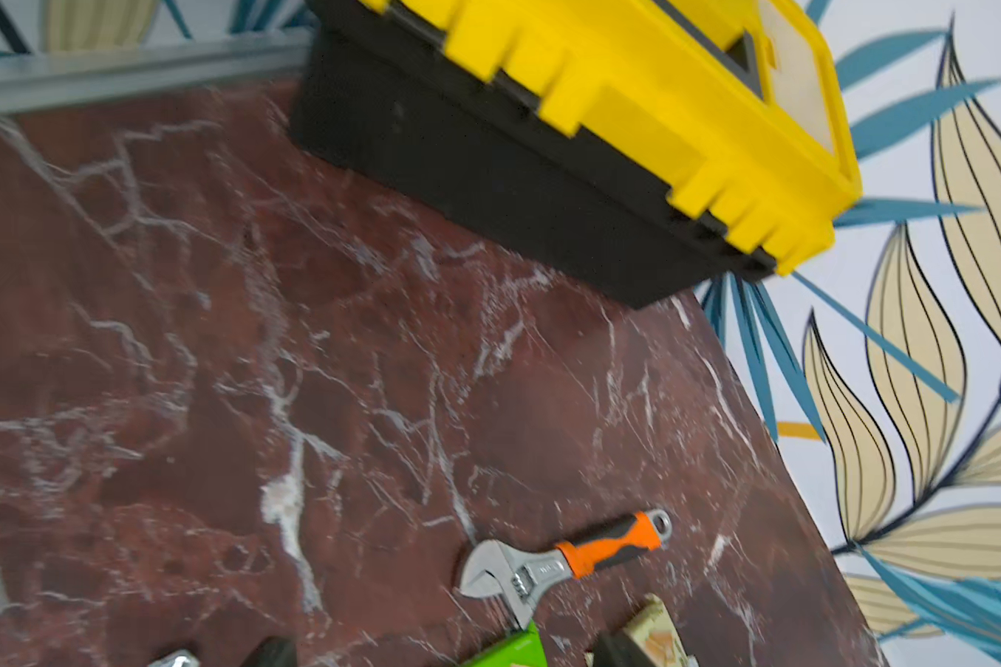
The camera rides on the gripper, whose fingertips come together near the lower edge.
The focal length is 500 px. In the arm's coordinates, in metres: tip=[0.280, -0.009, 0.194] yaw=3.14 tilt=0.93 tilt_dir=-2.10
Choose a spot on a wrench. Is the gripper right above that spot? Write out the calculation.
Wrench: pixel (564, 556)
Spot straight below the gripper: (233, 581)
Gap right in the picture ≈ 0.206 m
Gap up in the picture ≈ 0.006 m
Picture right, in the arm's axes = (cos(yaw), sin(yaw)) = (cos(3.14), sin(3.14)) = (-1.000, 0.002)
Picture up, in the arm's axes = (-sin(yaw), cos(yaw)) = (-0.002, -1.000)
Move = gap right * picture right + gap up * picture up = 0.206 * (-1.000, 0.002) + 0.006 * (-0.002, -1.000) = (-0.206, -0.006) m
Target = tip + move = (0.280, -0.009) + (-0.206, -0.006) = (0.074, -0.015) m
Length of the move = sqrt((-0.206)^2 + (-0.006)^2) = 0.206 m
Lined up (within 0.02 m)? 0.206 >= 0.02, so no
